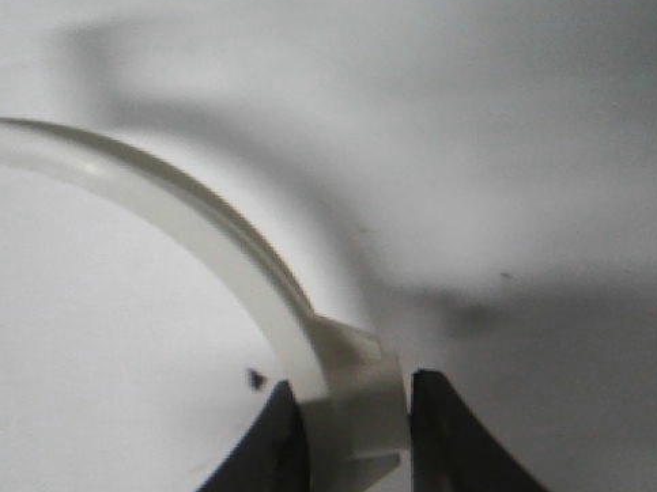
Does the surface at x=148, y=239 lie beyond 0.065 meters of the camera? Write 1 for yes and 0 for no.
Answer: 1
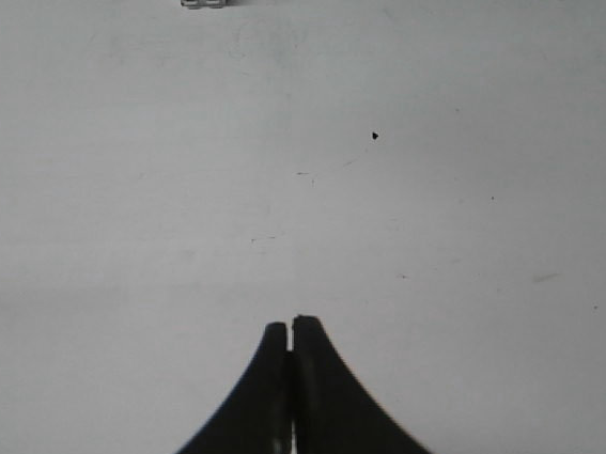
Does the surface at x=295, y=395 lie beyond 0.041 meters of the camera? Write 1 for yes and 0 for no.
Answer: 1
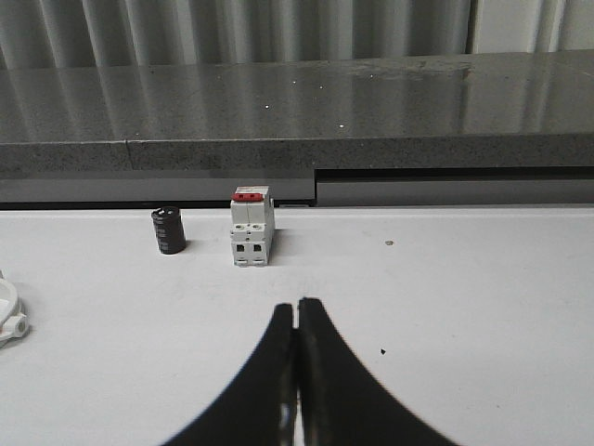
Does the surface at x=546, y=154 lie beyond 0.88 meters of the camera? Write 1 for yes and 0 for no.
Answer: 0
